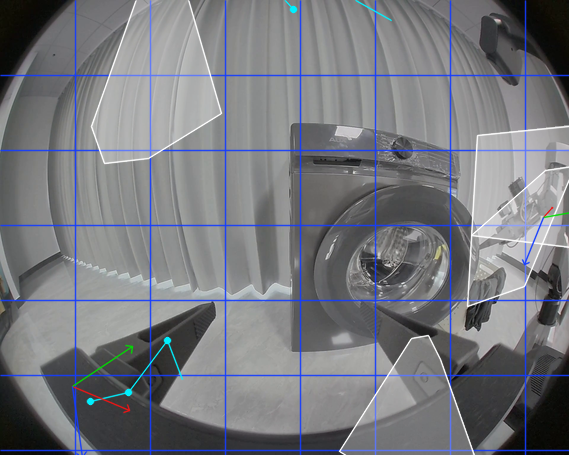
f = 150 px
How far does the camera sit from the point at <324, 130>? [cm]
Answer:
That's 33.1 cm.
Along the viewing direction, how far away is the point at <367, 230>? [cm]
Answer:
37.9 cm from the camera.
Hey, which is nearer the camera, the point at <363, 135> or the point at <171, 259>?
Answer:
That's the point at <363, 135>.
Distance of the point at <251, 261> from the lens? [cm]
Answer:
Close to 90.8 cm.
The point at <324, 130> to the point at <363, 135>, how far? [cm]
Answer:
My estimate is 10.1 cm.
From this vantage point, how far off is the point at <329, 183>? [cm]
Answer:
The depth is 36.5 cm.
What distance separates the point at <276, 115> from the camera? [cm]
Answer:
About 72.5 cm.
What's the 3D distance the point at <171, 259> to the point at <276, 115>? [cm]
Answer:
Straight line: 111.5 cm.
